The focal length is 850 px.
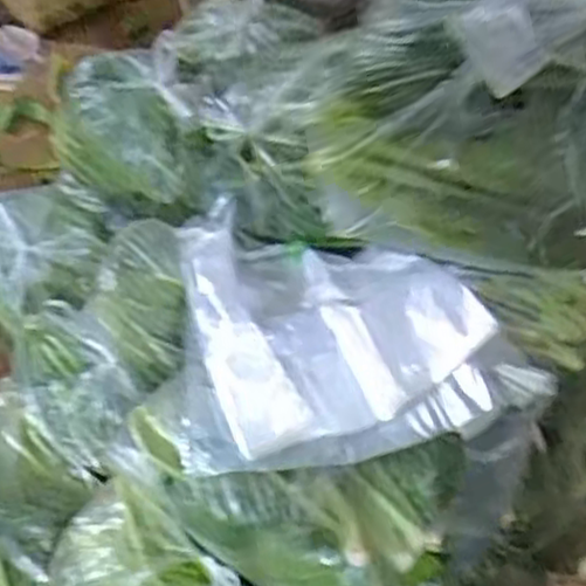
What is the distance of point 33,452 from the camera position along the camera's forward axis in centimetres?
130.6

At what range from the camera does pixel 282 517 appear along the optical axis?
0.905 meters

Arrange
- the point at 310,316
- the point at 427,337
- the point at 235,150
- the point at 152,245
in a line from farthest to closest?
the point at 235,150
the point at 152,245
the point at 310,316
the point at 427,337

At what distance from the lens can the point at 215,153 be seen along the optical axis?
1471mm

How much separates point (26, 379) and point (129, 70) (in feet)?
2.685

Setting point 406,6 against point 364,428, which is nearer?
point 406,6

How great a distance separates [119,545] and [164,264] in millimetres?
468

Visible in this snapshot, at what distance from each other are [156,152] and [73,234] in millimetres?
249

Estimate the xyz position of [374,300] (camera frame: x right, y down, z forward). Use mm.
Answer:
(110, 10, 1142)

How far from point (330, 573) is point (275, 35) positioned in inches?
58.87

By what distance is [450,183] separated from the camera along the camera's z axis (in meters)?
0.718

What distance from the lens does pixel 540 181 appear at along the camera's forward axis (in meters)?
0.685

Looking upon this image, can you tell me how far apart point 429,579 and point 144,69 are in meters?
1.338

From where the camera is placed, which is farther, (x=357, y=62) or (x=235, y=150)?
(x=235, y=150)

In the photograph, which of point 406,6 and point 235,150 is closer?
point 406,6

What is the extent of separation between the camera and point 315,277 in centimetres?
130.6

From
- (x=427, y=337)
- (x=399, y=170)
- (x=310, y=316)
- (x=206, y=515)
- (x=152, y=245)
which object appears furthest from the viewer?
(x=152, y=245)

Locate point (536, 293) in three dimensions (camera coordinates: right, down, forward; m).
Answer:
(0.341, 0.000, 1.181)

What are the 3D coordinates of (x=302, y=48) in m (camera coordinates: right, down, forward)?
(0.017, -0.420, 1.493)

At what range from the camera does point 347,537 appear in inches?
35.01

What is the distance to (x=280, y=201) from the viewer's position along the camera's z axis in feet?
4.748

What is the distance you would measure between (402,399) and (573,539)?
1.570 feet

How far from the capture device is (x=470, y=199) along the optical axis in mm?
713
